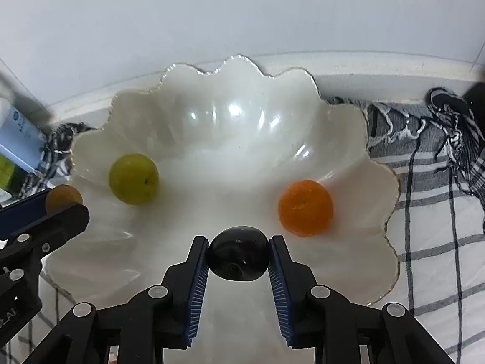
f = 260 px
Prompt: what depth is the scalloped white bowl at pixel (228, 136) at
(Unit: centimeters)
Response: About 25.7 cm.

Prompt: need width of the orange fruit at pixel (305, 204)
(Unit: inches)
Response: About 1.7 in.

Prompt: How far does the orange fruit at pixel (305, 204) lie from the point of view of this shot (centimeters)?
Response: About 19.0 cm.

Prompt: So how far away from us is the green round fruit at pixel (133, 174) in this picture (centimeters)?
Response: About 21.7 cm.

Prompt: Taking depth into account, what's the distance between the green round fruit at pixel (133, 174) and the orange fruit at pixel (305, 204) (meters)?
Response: About 0.148 m.

